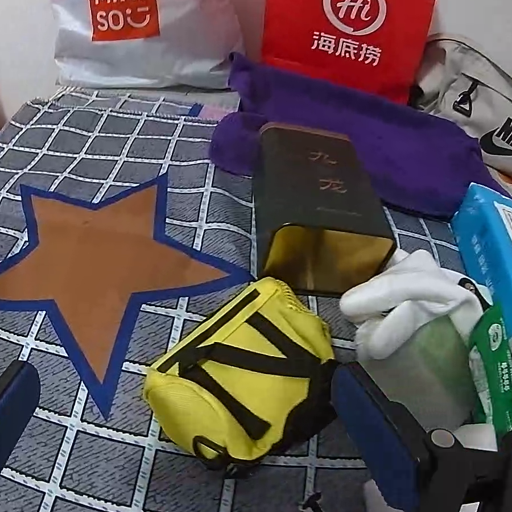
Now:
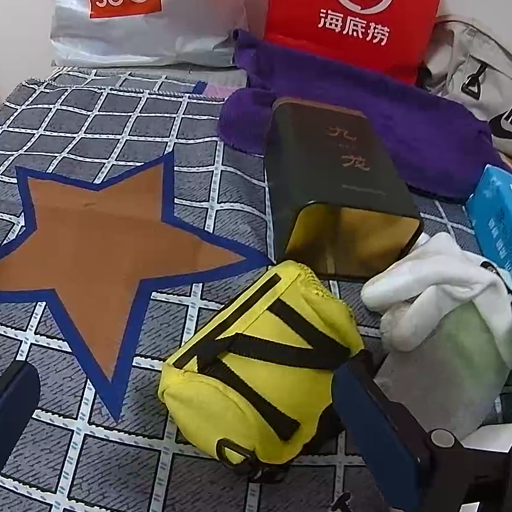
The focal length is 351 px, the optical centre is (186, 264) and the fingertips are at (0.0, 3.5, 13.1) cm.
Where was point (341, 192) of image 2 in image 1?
[316, 214]
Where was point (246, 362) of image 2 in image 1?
[223, 368]
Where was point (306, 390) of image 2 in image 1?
[277, 395]
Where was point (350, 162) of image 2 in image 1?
[327, 186]
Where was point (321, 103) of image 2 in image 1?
[306, 127]
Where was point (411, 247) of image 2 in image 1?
[386, 264]
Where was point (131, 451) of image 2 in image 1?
[118, 446]
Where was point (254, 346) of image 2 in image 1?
[231, 354]
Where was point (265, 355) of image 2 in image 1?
[241, 362]
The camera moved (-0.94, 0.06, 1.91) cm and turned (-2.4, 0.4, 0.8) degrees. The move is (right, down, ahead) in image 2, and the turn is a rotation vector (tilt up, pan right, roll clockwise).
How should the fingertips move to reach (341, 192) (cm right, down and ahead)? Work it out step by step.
Same point in image 1: (316, 214)
Lens distortion: too large to triangulate
Depth ~ 16.6 cm
Right of the camera ~ 8.0 cm
Down from the camera ~ -3.7 cm
Offset = (right, down, depth) - fingertips = (8.0, -3.7, 16.6) - (0.0, 3.5, 13.1) = (8.0, -7.2, 3.5) cm
Between the fingers? no
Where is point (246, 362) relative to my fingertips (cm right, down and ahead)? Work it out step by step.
Same point in image 1: (223, 368)
Lens distortion: small
Corrected for the turn = (223, 368) rotated by (2.4, -0.4, -0.8) degrees = (221, 352)
Disparity in x = 221 - 246 = -25 px
Pixels from centre = 221 - 186 = 35 px
Depth = (focal length * move right - pixels from centre * move ahead) / disparity = (351 * (-0.94) - 35 * 1.91) / (-25) = (-329.94 - 66.85) / (-25) = -396.79 / (-25) = 15.9 cm
Right of the camera ~ 2.8 cm
Down from the camera ~ 4.6 cm
Offset = (right, down, depth) - fingertips = (2.8, 4.6, 15.9) - (0.0, 3.5, 13.1) = (2.8, 1.1, 2.8) cm
Between the fingers? no
